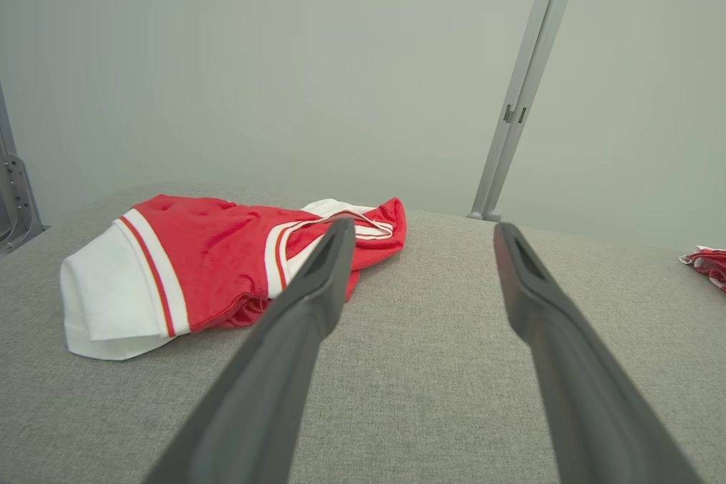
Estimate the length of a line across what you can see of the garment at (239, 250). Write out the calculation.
Real size ≈ 28.8 cm
Edge pixels: (63, 298), (401, 207)
Size in the image = √((401 - 63)² + (298 - 207)²) = 350 px
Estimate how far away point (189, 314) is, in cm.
22.1
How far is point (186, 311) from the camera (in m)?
0.222
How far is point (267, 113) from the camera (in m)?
0.677
